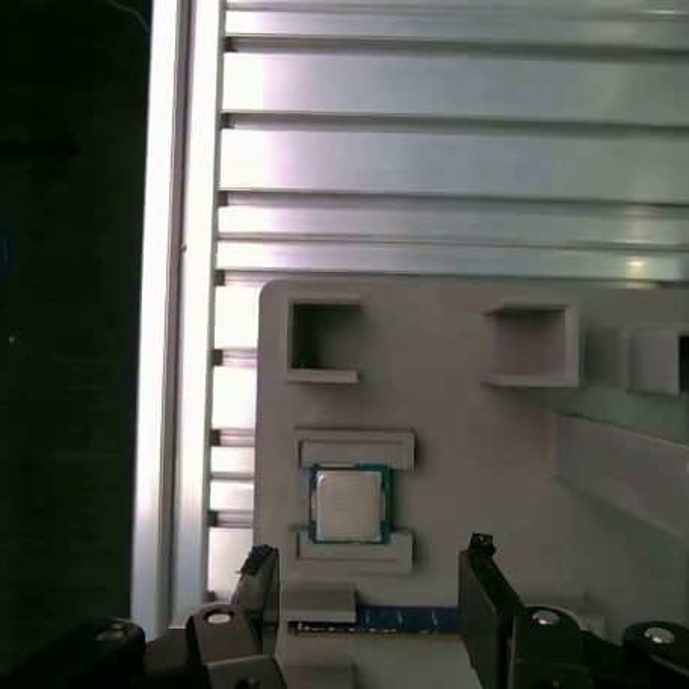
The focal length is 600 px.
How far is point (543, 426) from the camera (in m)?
0.29
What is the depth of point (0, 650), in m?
1.16
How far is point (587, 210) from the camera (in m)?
0.30
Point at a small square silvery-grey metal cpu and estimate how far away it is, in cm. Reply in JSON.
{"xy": [346, 493], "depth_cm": 27.7}
